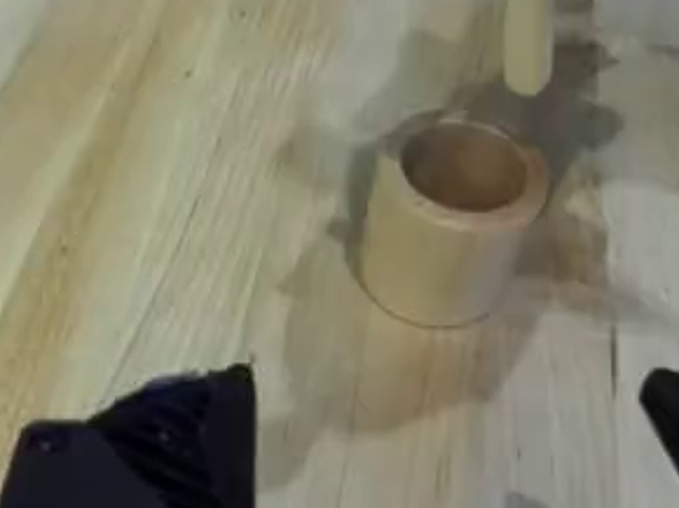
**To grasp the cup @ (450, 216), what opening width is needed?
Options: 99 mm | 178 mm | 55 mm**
55 mm

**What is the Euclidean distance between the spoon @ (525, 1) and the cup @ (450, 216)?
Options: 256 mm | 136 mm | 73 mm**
73 mm

